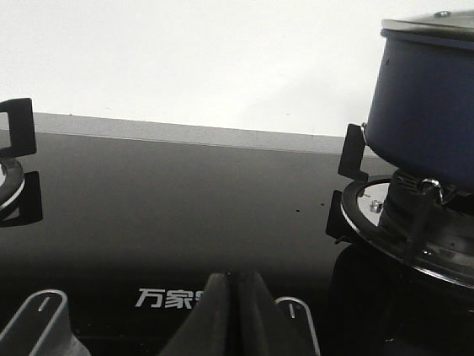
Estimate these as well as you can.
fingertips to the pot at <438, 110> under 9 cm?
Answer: No
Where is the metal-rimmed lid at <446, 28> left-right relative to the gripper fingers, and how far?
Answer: Right 12.1 cm
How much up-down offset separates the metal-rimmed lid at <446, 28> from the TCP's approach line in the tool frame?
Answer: Up 7.2 cm
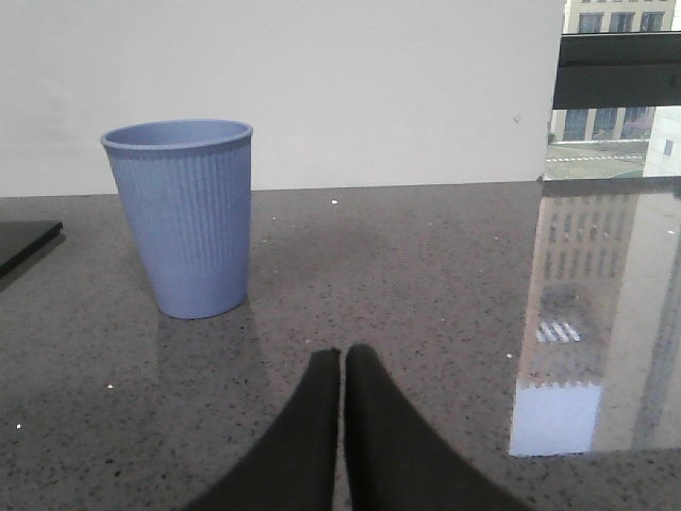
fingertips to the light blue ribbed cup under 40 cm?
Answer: Yes
